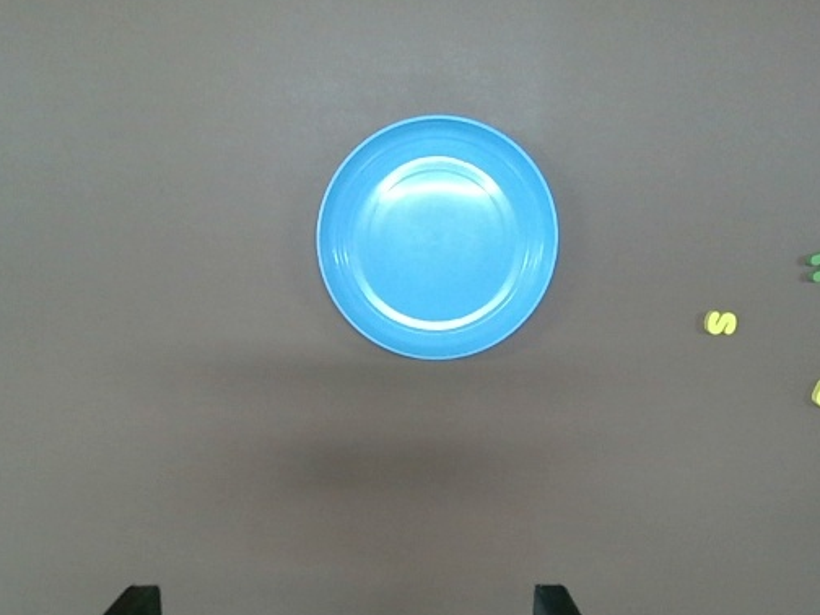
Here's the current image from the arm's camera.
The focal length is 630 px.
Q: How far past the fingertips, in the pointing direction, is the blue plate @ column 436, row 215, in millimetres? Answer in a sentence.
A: Counting only the direction the gripper points, the blue plate @ column 436, row 215 is ahead of the jaw tips by 383 millimetres.
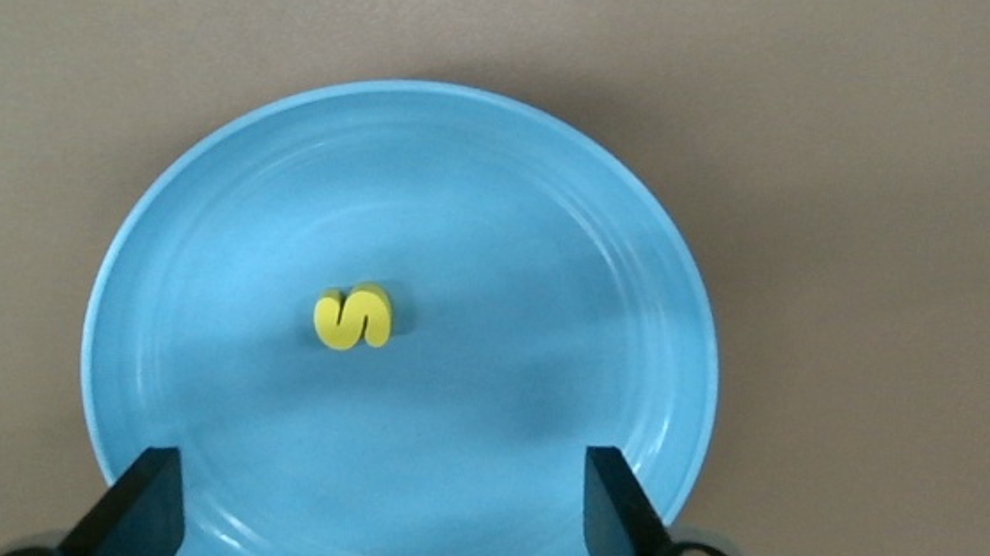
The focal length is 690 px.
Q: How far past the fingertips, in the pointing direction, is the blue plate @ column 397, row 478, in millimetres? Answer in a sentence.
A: Counting only the direction the gripper points, the blue plate @ column 397, row 478 is ahead of the jaw tips by 72 millimetres.
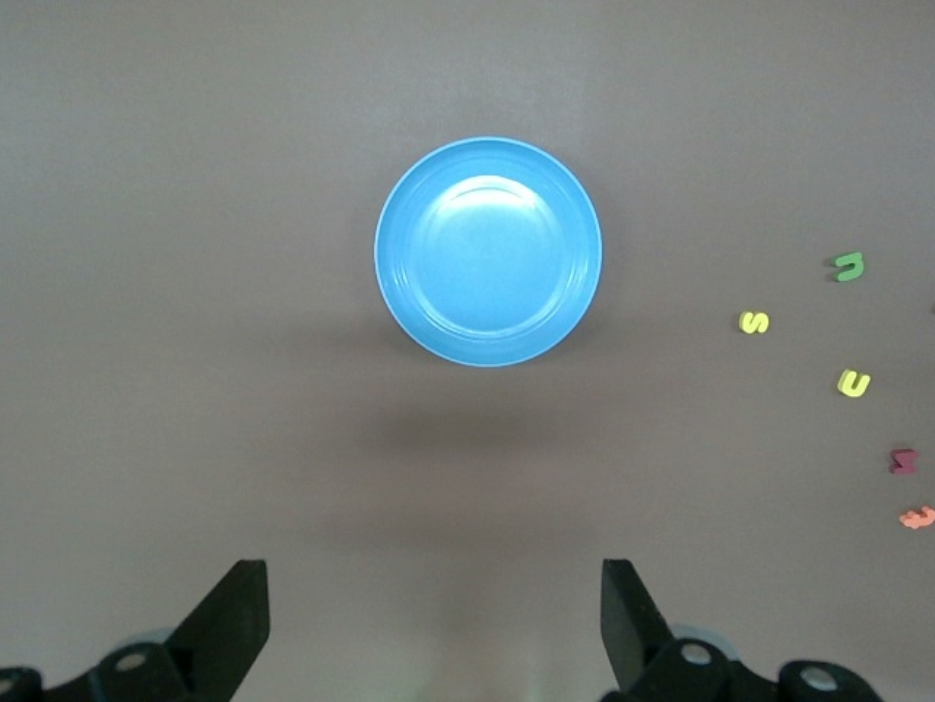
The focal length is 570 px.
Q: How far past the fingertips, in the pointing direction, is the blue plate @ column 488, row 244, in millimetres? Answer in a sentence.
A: Counting only the direction the gripper points, the blue plate @ column 488, row 244 is ahead of the jaw tips by 357 millimetres.
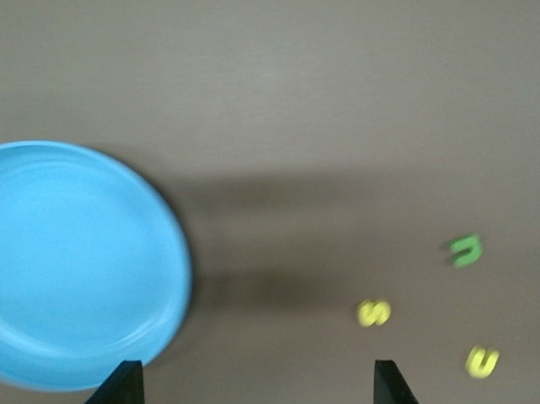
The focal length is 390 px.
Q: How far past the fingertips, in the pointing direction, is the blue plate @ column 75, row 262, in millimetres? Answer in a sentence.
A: Counting only the direction the gripper points, the blue plate @ column 75, row 262 is ahead of the jaw tips by 149 millimetres.
